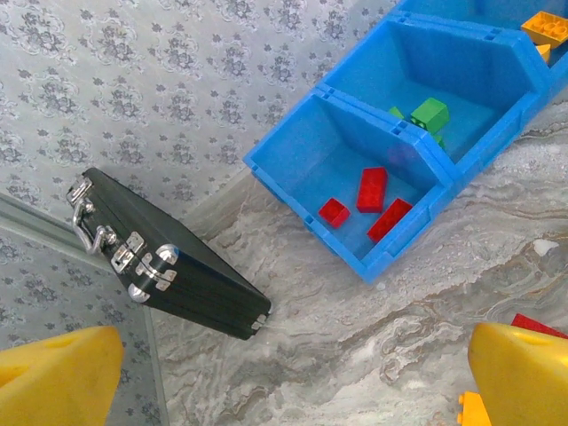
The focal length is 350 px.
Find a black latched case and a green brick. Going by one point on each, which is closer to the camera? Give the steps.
Black latched case: pixel (170, 272), depth ≈ 34.1 cm
Green brick: pixel (430, 115), depth ≈ 47.9 cm
Compare the depths: 34.1 < 47.9
Answer: black latched case
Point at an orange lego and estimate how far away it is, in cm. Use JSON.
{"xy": [547, 28], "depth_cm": 46.9}
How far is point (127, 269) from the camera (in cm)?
34.8
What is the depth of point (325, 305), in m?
0.46
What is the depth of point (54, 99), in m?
0.50
